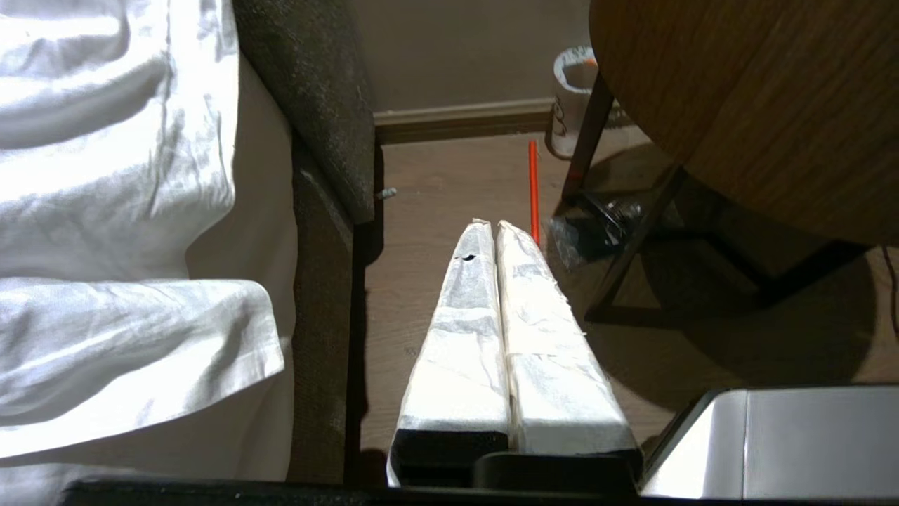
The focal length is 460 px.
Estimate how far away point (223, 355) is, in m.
0.22
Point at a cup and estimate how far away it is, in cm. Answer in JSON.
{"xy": [572, 99], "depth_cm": 74.2}
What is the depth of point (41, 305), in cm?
16.8
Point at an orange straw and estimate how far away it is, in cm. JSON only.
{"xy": [534, 190], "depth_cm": 87.9}
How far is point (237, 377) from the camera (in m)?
0.23
